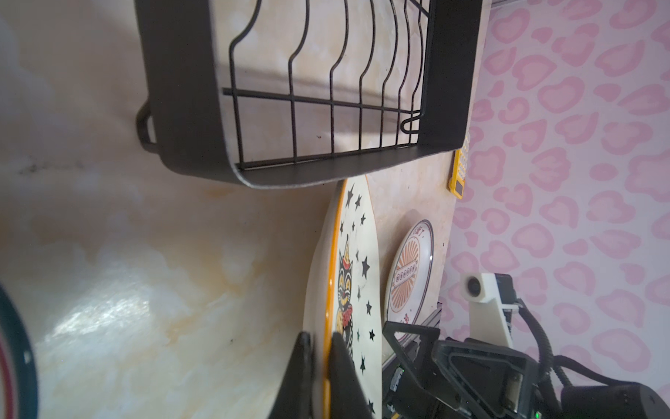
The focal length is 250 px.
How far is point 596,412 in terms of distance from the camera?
0.235m

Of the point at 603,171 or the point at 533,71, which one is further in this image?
the point at 533,71

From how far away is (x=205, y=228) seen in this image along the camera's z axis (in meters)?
0.134

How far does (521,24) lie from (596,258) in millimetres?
509

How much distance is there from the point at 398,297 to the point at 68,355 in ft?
1.193

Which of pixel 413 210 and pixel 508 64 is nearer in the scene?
pixel 413 210

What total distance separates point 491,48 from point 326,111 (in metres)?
0.675

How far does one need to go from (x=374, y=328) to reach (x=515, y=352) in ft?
0.405

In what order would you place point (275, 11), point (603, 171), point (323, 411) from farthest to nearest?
point (603, 171)
point (275, 11)
point (323, 411)

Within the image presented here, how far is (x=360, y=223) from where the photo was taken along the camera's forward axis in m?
0.218

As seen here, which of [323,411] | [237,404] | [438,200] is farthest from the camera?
[438,200]

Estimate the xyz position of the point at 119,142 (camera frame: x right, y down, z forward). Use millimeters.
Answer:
(-91, -26, 98)

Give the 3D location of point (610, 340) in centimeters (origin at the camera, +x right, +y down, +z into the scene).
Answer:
(53.9, 23.9, 53.0)

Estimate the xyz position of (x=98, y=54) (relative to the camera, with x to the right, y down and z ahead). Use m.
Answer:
(-0.091, -0.056, 0.088)

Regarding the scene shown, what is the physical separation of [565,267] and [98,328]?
75.6 cm

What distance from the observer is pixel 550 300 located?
22.80 inches

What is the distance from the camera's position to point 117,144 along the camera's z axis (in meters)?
0.098

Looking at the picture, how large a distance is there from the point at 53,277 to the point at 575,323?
793 millimetres

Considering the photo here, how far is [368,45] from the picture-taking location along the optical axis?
0.221 m

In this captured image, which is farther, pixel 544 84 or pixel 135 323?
pixel 544 84

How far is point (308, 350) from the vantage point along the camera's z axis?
8.3cm

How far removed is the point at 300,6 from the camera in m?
0.155

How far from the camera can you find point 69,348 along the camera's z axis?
9.6 centimetres
